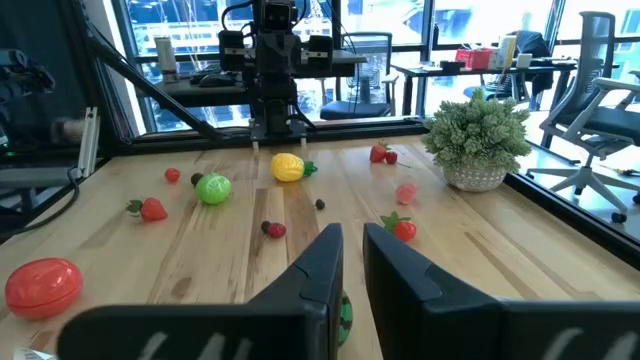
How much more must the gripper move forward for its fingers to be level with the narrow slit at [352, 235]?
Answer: The narrow slit at [352, 235]: 26.6 cm.
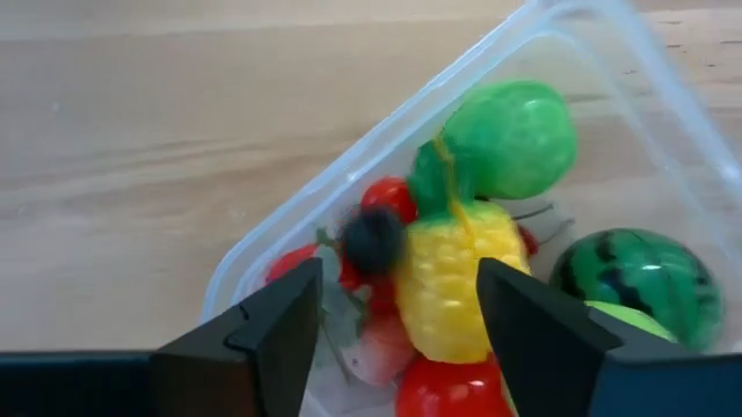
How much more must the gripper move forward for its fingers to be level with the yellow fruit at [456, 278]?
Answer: The yellow fruit at [456, 278]: 0.8 cm.
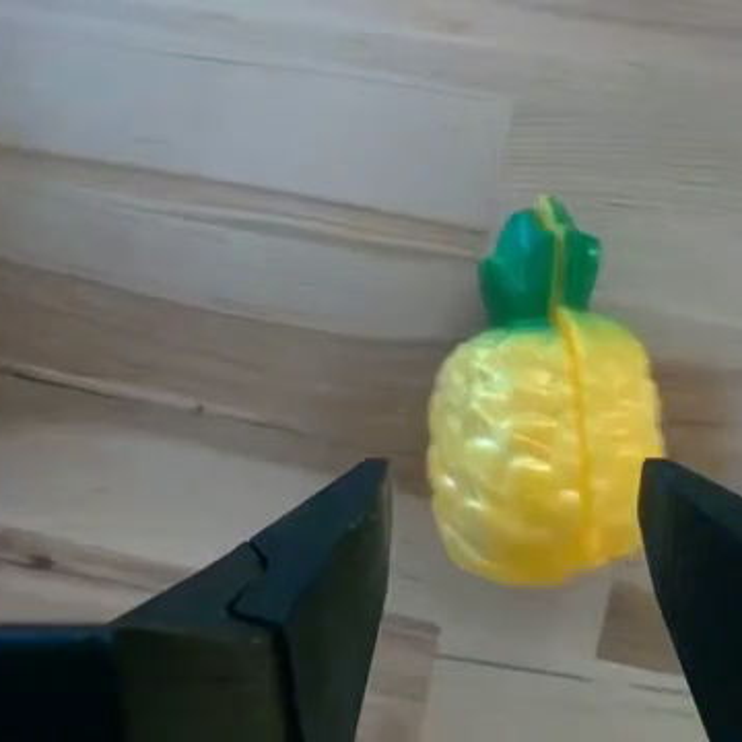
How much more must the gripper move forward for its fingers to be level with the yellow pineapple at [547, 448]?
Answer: The yellow pineapple at [547, 448]: 1.3 cm.
